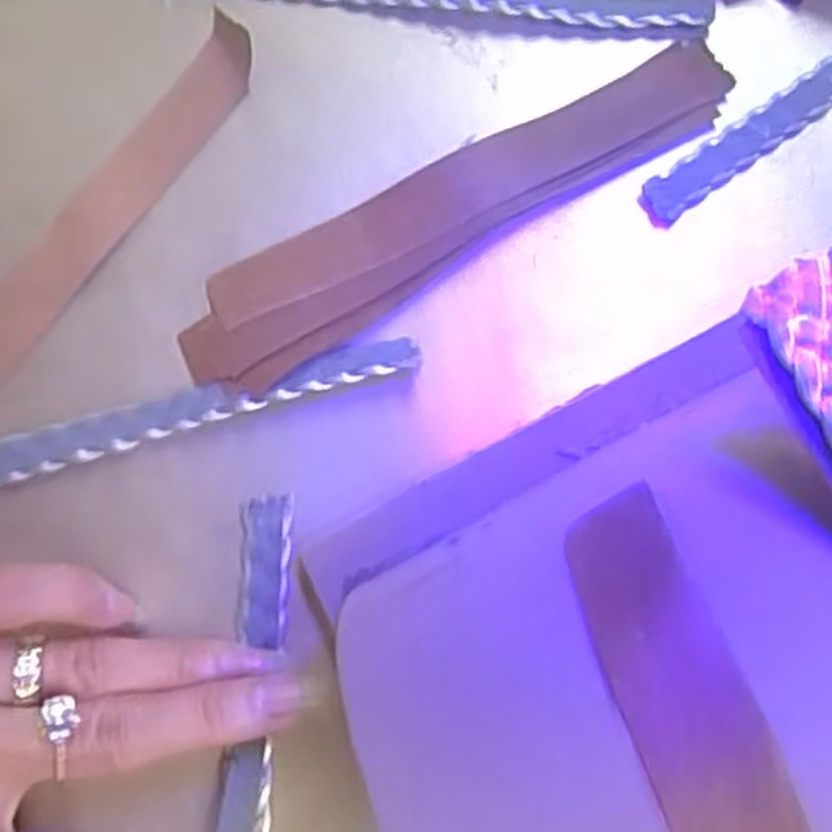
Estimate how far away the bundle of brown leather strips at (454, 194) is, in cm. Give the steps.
Edges: (184, 363), (710, 55)
Physical size ~ 17.7 cm
Size in pixels = sqrt((710 - 184)**2 + (363 - 55)**2) = 610 px
Focal length ~ 960 px
Depth = focal length * physical size / size in pixels = 960 * 17.7 / 610 = 27.9 cm
